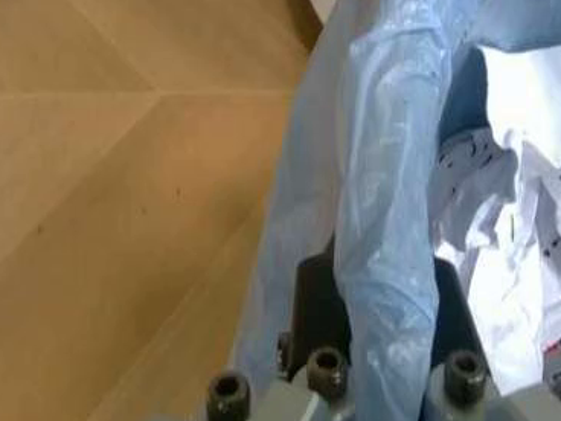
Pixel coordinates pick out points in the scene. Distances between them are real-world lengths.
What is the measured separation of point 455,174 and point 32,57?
0.496 m

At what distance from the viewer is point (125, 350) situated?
0.433 m

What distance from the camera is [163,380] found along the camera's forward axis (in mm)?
425

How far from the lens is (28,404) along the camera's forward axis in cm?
41.4

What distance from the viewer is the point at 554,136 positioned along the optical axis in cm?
15.5

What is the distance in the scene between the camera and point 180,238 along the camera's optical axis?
0.474m

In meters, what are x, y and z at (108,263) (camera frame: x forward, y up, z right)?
(0.461, -0.036, -0.154)

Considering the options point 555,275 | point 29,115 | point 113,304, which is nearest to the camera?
point 555,275

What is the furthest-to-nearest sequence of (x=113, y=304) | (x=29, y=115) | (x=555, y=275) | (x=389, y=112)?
(x=29, y=115)
(x=113, y=304)
(x=555, y=275)
(x=389, y=112)

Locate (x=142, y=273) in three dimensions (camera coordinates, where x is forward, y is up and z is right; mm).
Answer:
(460, -44, -124)

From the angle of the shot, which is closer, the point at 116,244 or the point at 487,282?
the point at 487,282

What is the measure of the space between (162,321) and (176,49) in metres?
0.231

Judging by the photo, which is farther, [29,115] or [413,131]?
[29,115]

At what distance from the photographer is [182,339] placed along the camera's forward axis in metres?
0.439

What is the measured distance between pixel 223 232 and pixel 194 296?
5.4 centimetres

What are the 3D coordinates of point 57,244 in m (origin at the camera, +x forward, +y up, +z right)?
(0.465, -0.024, -0.200)

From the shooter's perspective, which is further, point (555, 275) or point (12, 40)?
point (12, 40)

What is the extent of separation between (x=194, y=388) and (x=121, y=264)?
0.111 m

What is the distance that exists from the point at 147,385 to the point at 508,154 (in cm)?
34.7

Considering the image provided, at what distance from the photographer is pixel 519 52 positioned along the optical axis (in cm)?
16.4

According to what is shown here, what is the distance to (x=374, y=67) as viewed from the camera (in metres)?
0.098

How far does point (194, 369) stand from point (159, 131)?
0.619 ft

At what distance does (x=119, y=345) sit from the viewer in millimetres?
435
